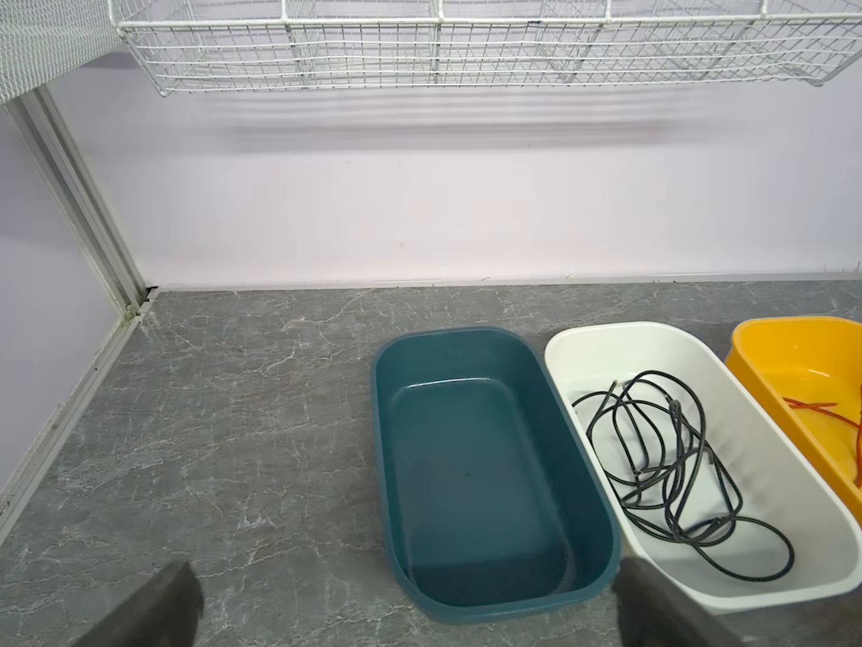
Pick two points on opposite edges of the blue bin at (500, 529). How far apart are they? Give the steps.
Physical span ≈ 24.8 cm
Opposite edges: (472, 328), (513, 616)
Span in the image = √((513 - 472)² + (616 - 328)²) = 291 px
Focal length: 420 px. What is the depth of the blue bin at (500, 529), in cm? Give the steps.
Depth = focal length × physical span / span in the image = 420 × 24.8 / 291 = 35.8 cm
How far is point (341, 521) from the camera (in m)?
0.364
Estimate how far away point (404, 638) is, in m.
0.306
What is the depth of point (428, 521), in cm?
35.8
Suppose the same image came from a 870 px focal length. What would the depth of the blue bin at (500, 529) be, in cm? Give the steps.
Depth = focal length × physical span / span in the image = 870 × 24.8 / 291 = 74.1 cm
